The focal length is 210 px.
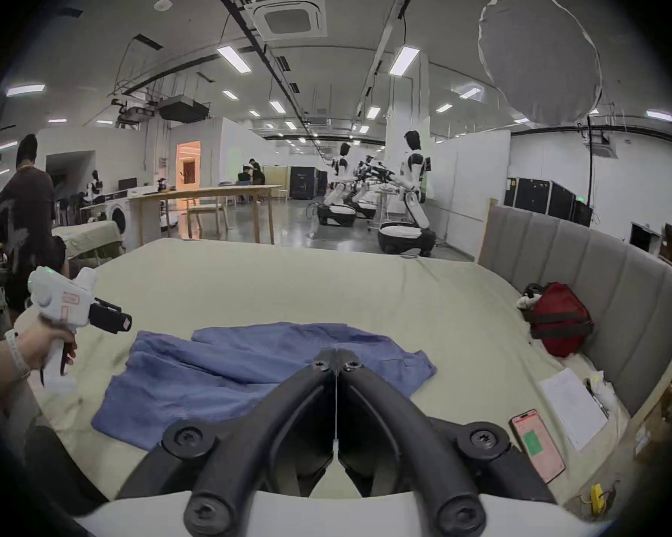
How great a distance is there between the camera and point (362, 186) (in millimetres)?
4644

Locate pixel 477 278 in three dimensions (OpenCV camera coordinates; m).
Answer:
(0.641, 0.049, 0.832)

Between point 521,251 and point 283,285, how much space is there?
0.970 meters

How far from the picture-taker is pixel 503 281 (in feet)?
2.573

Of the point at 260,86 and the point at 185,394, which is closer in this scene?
the point at 185,394

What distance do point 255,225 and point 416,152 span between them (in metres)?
1.912

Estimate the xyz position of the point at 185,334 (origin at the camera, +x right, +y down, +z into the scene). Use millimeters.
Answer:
(-349, 156, 402)

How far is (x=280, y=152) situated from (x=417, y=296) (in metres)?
8.334

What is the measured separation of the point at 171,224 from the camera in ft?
10.341

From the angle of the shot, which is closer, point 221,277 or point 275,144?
point 221,277

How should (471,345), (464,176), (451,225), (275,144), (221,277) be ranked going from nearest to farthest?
(471,345) → (221,277) → (464,176) → (451,225) → (275,144)

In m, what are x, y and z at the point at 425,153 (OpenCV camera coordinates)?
(1.070, -1.359, 2.158)

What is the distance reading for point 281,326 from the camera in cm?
46.7

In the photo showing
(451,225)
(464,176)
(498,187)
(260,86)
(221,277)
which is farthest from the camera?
(260,86)

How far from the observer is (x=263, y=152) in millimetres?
7218

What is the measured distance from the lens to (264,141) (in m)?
7.147

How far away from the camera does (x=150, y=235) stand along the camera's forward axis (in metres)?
2.077

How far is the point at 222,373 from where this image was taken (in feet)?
1.041

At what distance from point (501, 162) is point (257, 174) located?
653.3cm

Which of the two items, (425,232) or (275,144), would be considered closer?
(425,232)

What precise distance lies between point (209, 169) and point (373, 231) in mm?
5795

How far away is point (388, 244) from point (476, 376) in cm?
223.4

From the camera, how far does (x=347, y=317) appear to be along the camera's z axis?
1.791ft
